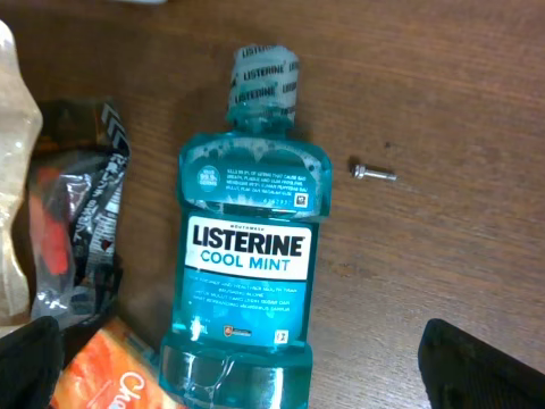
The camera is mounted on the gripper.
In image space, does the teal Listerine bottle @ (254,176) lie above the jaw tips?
Yes.

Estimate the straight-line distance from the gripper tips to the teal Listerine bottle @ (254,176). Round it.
0.08 meters.

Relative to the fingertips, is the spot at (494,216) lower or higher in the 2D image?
Higher.

